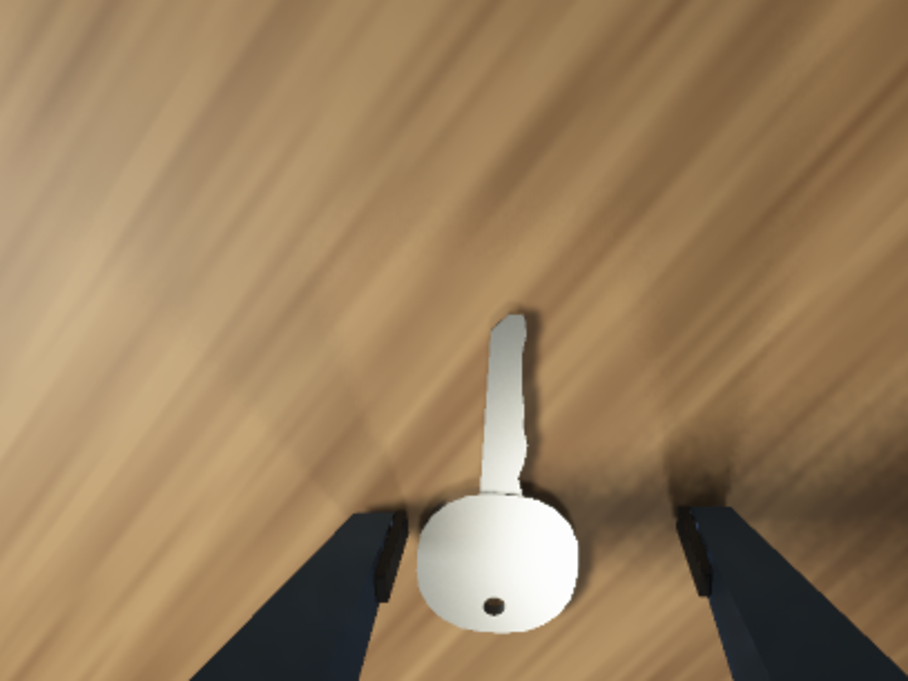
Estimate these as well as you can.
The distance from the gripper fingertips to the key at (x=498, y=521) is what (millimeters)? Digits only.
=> 8
